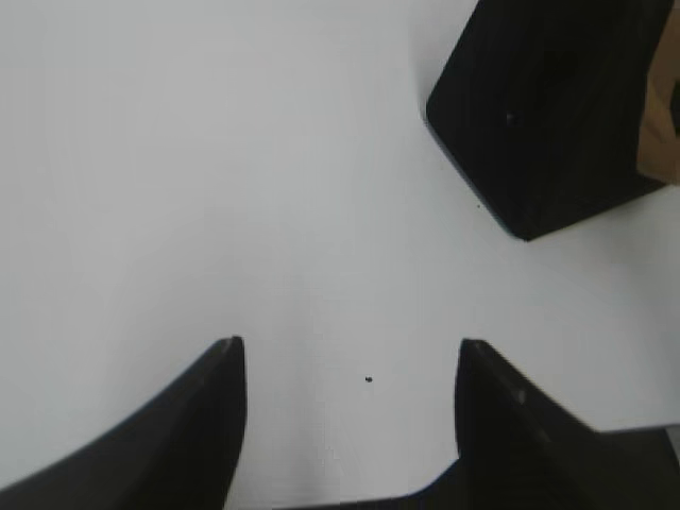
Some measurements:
Question: Estimate the camera's range to the spot at pixel 446,306.
A. 14.6 inches
B. 25.8 inches
Answer: A

Question: Estimate the camera's range to the spot at pixel 185,226.
A. 15.5 inches
B. 29.8 inches
C. 4.2 inches
D. 8.0 inches
Answer: A

Question: Estimate the camera's range to the spot at pixel 82,206.
A. 25.4 inches
B. 66.7 inches
C. 15.7 inches
D. 41.1 inches
Answer: C

Question: Estimate the camera's range to the spot at pixel 364,128.
A. 30.2 inches
B. 17.9 inches
Answer: B

Question: Estimate the camera's range to the spot at pixel 396,83.
A. 38.5 inches
B. 54.7 inches
C. 27.2 inches
D. 19.1 inches
Answer: D

Question: Estimate the camera's range to the spot at pixel 79,404.
A. 12.7 inches
B. 3.1 inches
C. 6.2 inches
D. 1.5 inches
Answer: A

Question: Report the depth value at the spot at pixel 479,46.
A. 15.0 inches
B. 6.9 inches
Answer: A

Question: Between the spot at pixel 479,46 and the spot at pixel 446,306, what's the distance?
A. 7.5 inches
B. 3.5 inches
Answer: A

